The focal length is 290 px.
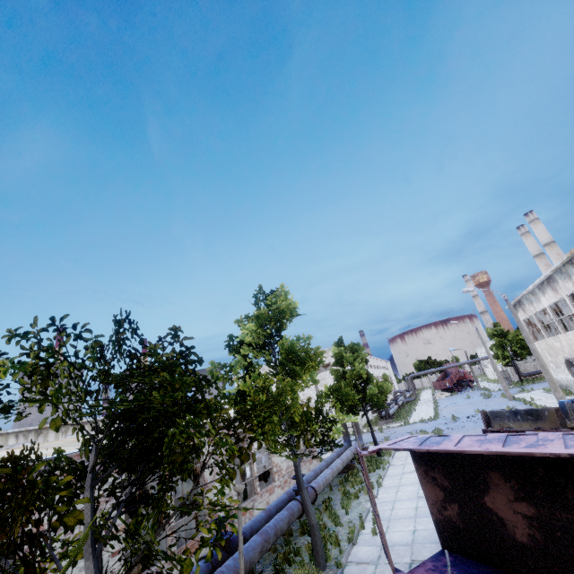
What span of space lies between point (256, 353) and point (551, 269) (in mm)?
24340

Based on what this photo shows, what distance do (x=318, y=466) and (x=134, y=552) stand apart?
15.6m

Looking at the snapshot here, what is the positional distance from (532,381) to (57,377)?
5974 centimetres

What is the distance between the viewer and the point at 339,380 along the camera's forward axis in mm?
23781

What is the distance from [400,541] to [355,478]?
7495 millimetres

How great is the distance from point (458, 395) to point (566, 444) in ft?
188

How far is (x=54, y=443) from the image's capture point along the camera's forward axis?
38.2ft

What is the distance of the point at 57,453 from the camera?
5641 mm

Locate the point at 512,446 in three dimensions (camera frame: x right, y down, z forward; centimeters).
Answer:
(468, 331, 596)

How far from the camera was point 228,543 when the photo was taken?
9227 millimetres

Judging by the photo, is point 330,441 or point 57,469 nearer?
point 57,469

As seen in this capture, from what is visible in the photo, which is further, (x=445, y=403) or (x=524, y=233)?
(x=524, y=233)

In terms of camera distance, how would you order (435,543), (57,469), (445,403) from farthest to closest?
(445,403)
(435,543)
(57,469)

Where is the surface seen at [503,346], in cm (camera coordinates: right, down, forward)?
(3516, 968, 4659)

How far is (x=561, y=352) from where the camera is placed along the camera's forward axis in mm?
26516

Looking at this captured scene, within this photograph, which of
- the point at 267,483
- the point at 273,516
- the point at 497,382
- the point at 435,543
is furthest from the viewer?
the point at 497,382

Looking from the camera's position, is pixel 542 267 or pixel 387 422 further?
pixel 542 267

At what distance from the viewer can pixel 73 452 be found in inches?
321

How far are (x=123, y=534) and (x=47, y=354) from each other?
7.67 metres

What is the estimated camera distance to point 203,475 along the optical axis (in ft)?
40.1

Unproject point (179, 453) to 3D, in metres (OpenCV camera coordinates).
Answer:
(-1.66, 2.58, 4.45)

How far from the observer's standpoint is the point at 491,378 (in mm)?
69125

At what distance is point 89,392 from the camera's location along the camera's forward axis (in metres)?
4.64
